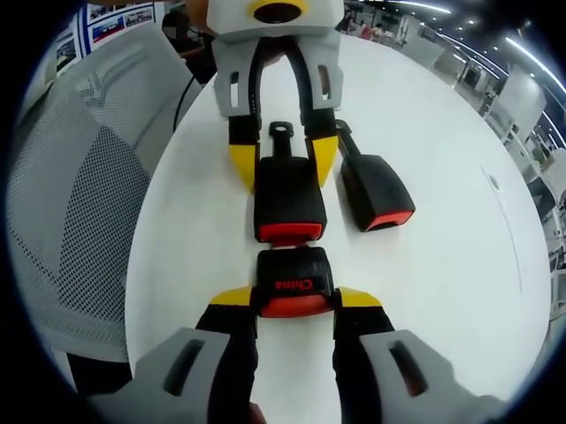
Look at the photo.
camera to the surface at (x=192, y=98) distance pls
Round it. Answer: Roughly 0.27 metres.
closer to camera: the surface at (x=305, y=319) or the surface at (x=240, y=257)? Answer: The surface at (x=305, y=319).
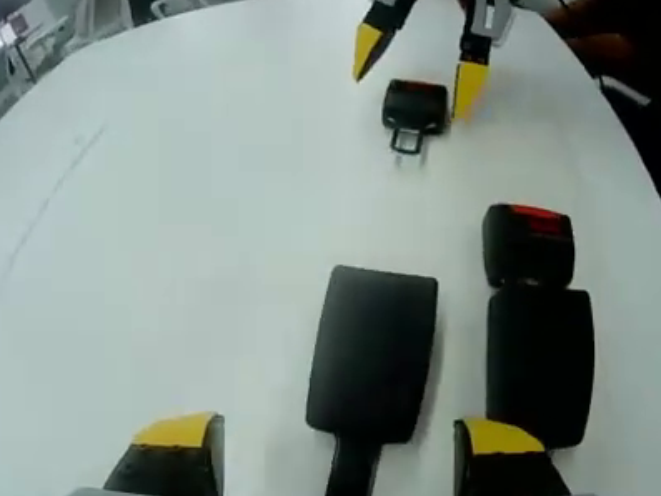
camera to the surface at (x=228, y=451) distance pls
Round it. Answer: Roughly 0.14 metres.
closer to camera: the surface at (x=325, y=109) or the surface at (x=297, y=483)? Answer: The surface at (x=297, y=483).
